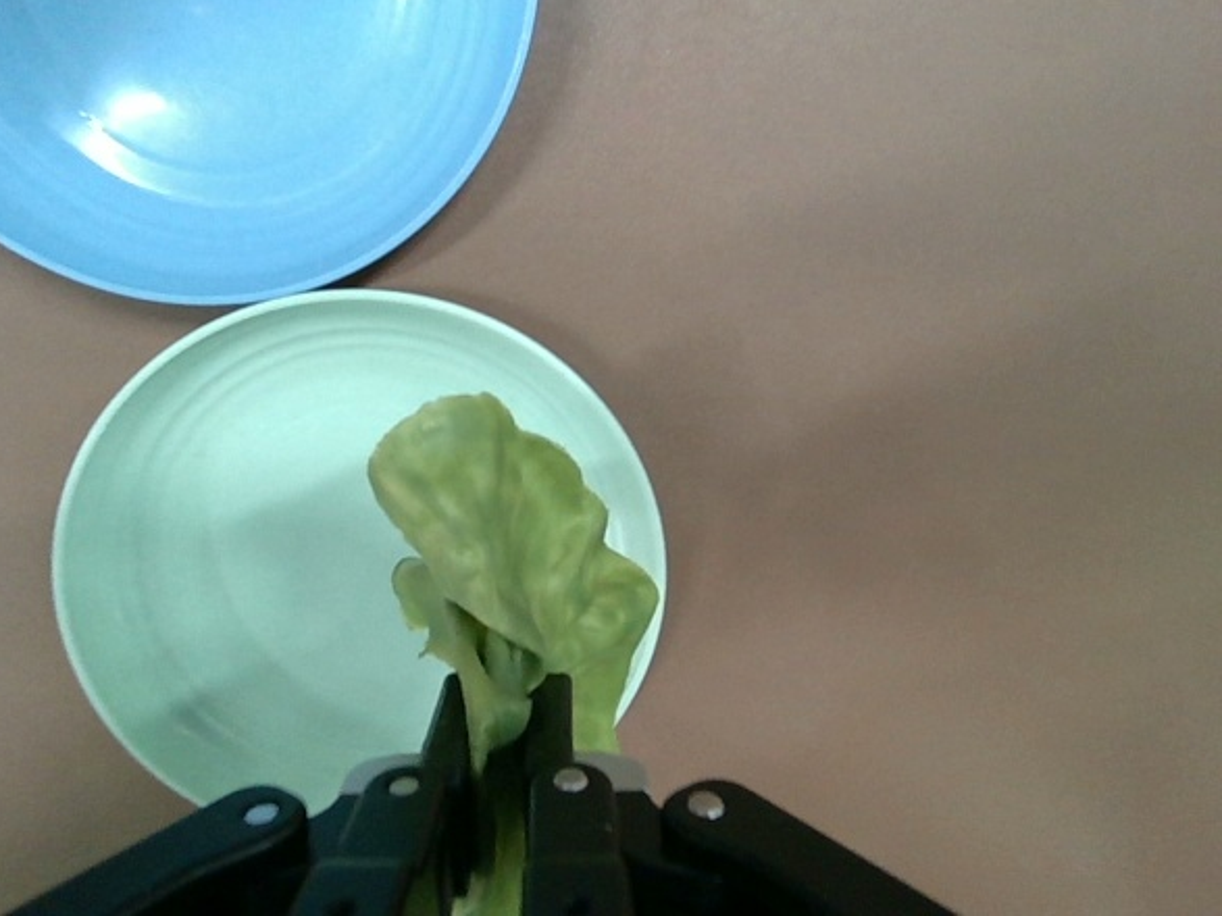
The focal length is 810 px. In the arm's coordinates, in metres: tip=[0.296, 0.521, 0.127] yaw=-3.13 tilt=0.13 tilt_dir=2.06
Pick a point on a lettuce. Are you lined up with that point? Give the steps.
Lettuce: at (517, 588)
Spot straight below the gripper: (507, 712)
Offset right in the image ~ 0.002 m
Offset up in the image ~ 0.033 m
Image right, in the arm's axes = (cos(yaw), sin(yaw)) = (cos(-3.13), sin(-3.13)) = (-1.000, -0.012)
Image up, in the arm's axes = (-sin(yaw), cos(yaw)) = (0.012, -1.000)
Move = offset right * image right + offset up * image up = 0.002 * (-1.000, -0.012) + 0.033 * (0.012, -1.000) = (-0.002, -0.033) m
Goal = tip + move = (0.296, 0.521) + (-0.002, -0.033) = (0.294, 0.488) m
Distance to move = sqrt((-0.002)**2 + (-0.033)**2) = 0.033 m
Lined up (within 0.02 m)? 0.033 >= 0.02, so no
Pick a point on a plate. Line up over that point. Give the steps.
Plate: at (188, 109)
Spot straight below the gripper: (507, 712)
Offset right in the image ~ -0.095 m
Offset up in the image ~ 0.135 m
Image right, in the arm's axes = (cos(yaw), sin(yaw)) = (cos(-3.13), sin(-3.13)) = (-1.000, -0.012)
Image up, in the arm's axes = (-sin(yaw), cos(yaw)) = (0.012, -1.000)
Move = offset right * image right + offset up * image up = -0.095 * (-1.000, -0.012) + 0.135 * (0.012, -1.000) = (0.097, -0.134) m
Goal = tip + move = (0.296, 0.521) + (0.097, -0.134) = (0.393, 0.387) m
Distance to move = sqrt(0.097**2 + (-0.134)**2) = 0.165 m
Already lined up (within 0.02 m)? 0.165 >= 0.02, so no
